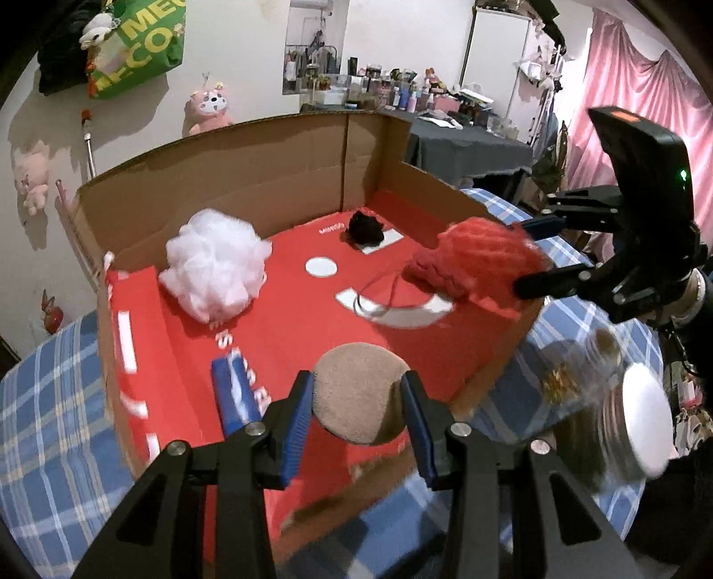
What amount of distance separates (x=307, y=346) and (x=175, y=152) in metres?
0.202

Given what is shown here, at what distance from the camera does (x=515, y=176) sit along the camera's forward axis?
4.496ft

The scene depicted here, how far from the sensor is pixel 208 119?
695 millimetres

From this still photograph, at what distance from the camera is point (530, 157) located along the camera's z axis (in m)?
1.261

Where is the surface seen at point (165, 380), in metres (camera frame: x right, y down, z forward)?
(-0.132, 0.049, 0.150)

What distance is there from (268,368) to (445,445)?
6.03 inches

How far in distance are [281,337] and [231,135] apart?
18.6cm

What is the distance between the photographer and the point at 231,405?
156mm

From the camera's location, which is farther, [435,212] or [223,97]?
[223,97]

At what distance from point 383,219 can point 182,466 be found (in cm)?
34.9

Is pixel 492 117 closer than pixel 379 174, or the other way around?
pixel 379 174

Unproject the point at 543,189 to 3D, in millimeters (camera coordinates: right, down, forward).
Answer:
(1437, -926, 1603)

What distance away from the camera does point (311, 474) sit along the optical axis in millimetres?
146

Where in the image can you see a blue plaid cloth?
[48,401]

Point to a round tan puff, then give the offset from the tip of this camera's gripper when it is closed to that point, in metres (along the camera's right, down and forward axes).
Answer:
[358, 392], offset (0.001, 0.002, -0.014)

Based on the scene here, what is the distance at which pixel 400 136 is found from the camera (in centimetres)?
29.0

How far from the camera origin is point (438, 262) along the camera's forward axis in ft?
0.842

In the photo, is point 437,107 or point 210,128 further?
point 437,107

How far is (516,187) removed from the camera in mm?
1427
